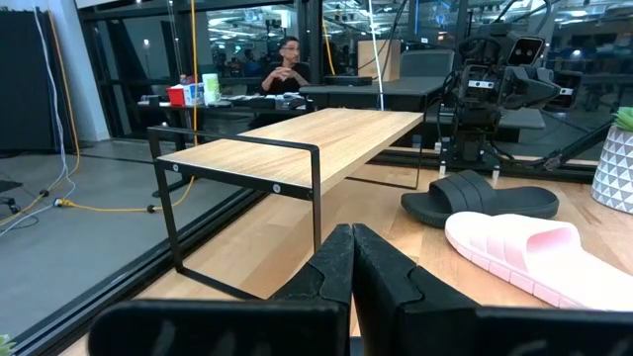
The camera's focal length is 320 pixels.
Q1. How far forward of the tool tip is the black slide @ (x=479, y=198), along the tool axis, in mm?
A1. 332mm

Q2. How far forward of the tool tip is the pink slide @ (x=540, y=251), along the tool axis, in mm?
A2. 206mm

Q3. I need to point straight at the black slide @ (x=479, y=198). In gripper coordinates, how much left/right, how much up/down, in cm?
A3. Right by 22.1cm, then down by 12.6cm

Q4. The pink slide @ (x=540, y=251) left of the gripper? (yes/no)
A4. No

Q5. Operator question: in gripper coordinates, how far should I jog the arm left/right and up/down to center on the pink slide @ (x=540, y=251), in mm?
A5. Right by 232mm, then down by 136mm

